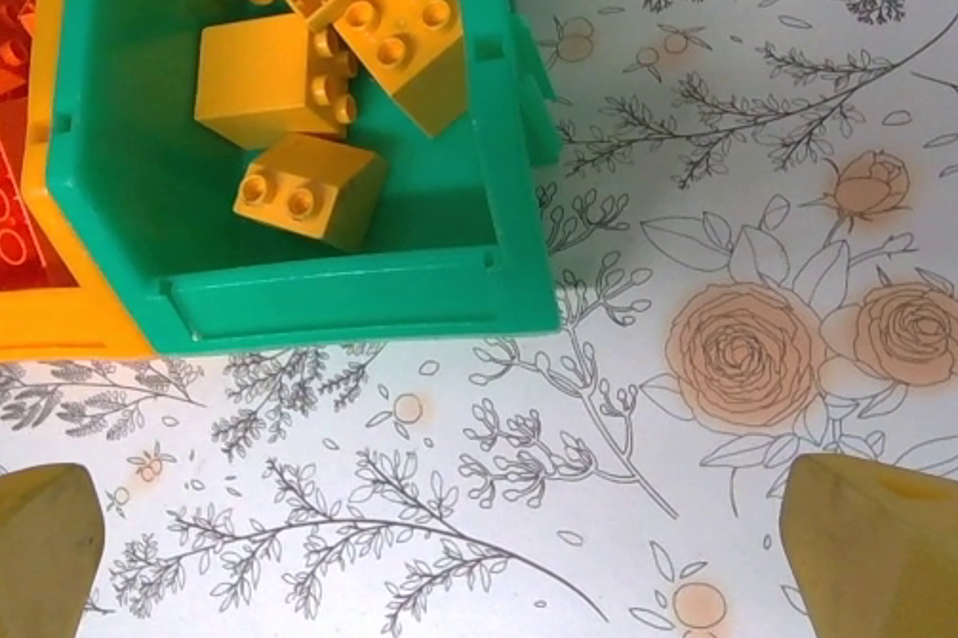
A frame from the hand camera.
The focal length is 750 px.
What is the forward (approach-axis) distance from the jaw tips to the green bin at 332,303? Measure in m. Answer: approx. 0.100 metres
Left or right: where is the green bin at 332,303 relative to the jaws? Answer: left
